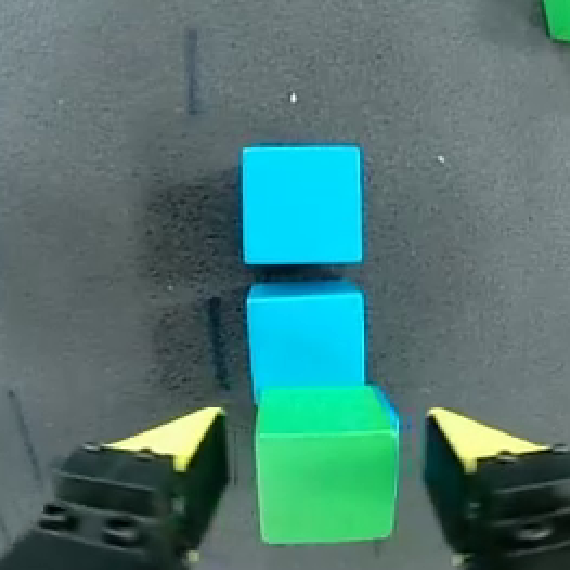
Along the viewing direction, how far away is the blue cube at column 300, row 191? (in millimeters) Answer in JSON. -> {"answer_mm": 114}
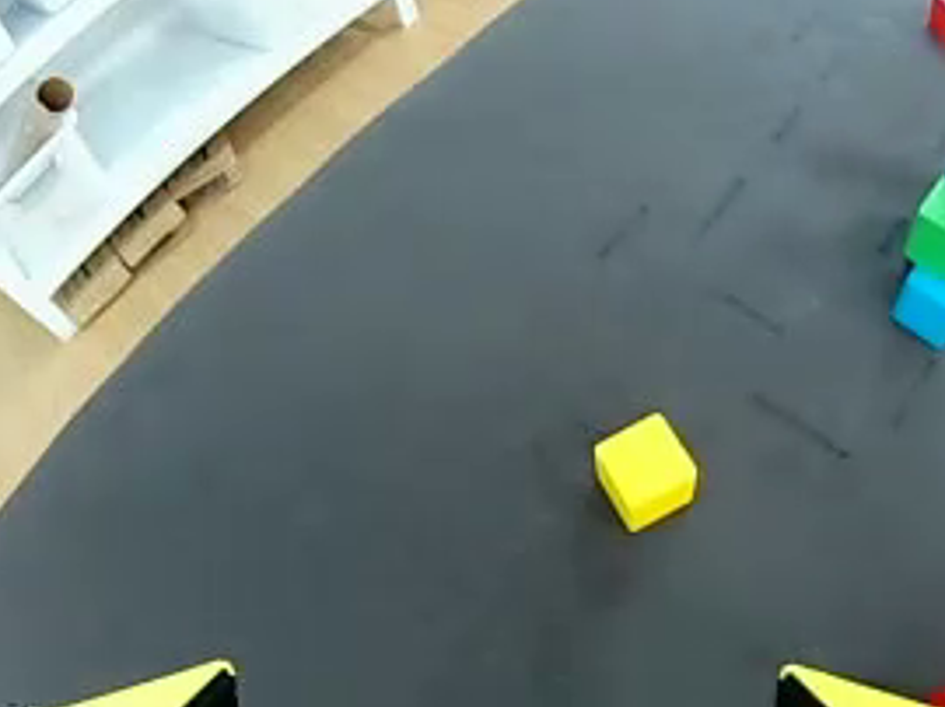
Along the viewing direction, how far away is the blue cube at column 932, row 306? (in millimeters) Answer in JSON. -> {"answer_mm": 286}
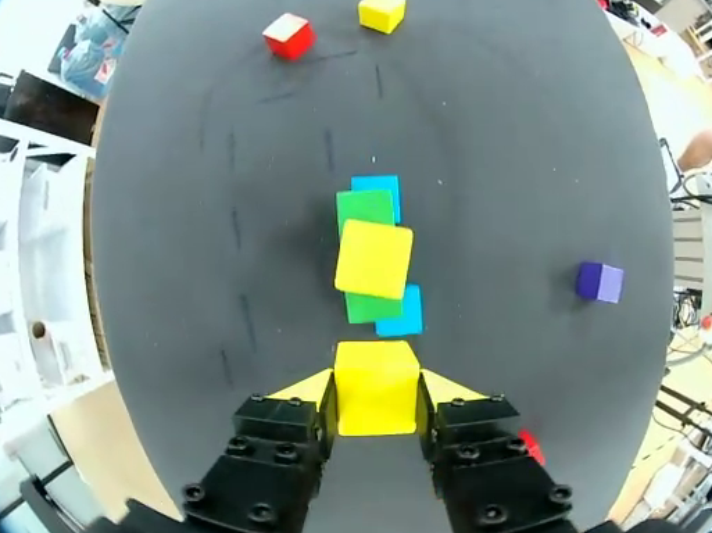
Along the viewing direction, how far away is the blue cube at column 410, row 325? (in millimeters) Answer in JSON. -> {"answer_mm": 186}
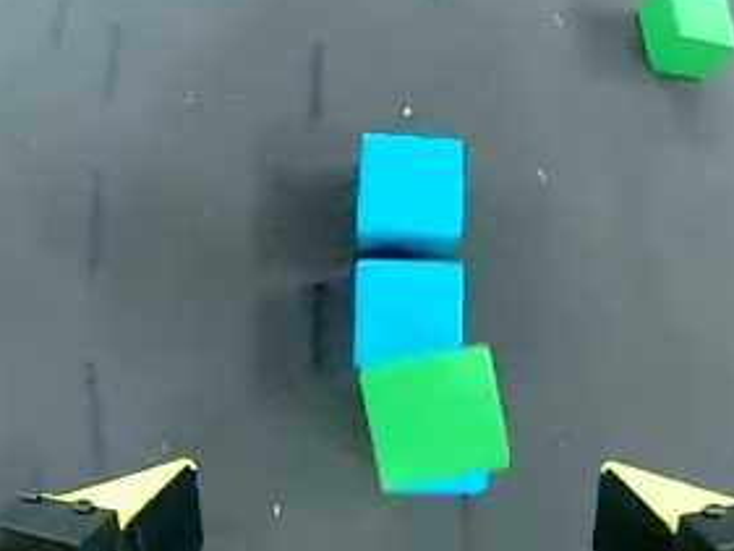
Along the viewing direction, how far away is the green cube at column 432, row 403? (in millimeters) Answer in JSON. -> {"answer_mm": 122}
